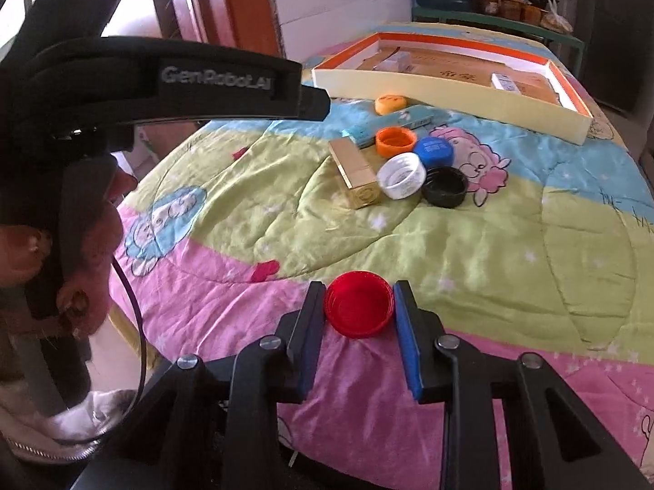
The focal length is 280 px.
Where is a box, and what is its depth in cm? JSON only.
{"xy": [359, 185], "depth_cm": 16.3}
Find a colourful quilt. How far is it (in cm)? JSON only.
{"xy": [554, 259], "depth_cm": 13.3}
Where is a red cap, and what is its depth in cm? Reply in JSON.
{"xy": [359, 300], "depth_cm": 12.2}
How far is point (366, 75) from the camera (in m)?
0.257
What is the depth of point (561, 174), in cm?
18.2
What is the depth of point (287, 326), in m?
0.089
